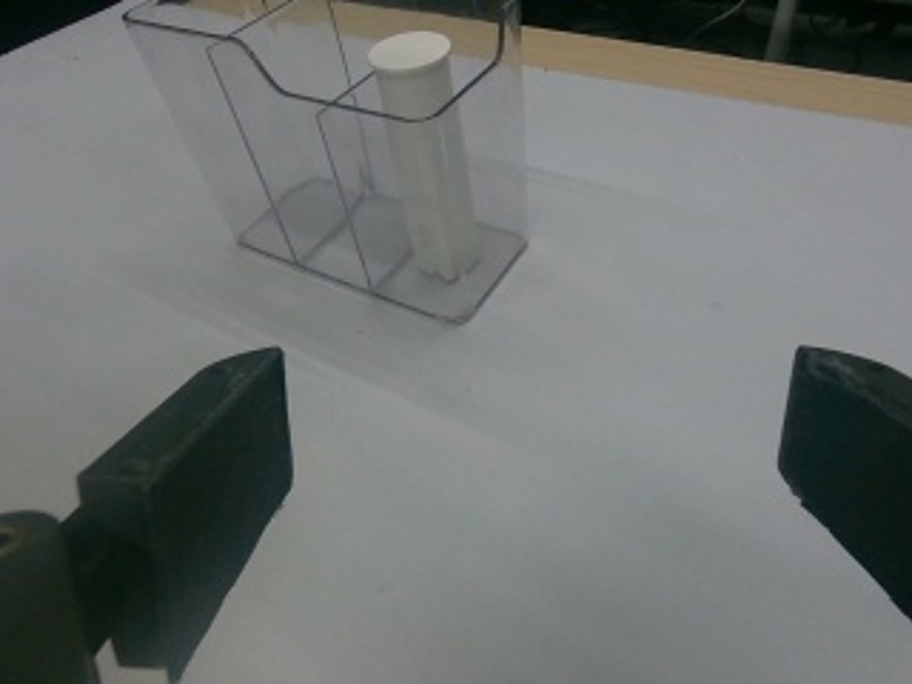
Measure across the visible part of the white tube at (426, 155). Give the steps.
True size ≈ 2.1 cm
Edge pixels: (395, 160), (463, 150)
Size in the image = √((463 − 395)² + (160 − 150)²) = 69 px
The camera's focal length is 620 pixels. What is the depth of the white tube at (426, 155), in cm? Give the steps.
Depth = focal length × true size ÷ size in the image = 620 × 2.1 ÷ 69 = 18.9 cm
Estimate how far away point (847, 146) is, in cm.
28.6
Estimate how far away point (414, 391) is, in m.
0.219
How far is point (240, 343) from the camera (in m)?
0.243
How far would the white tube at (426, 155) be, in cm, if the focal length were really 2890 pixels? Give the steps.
Depth = focal length × true size ÷ size in the image = 2890 × 2.1 ÷ 69 = 88.0 cm
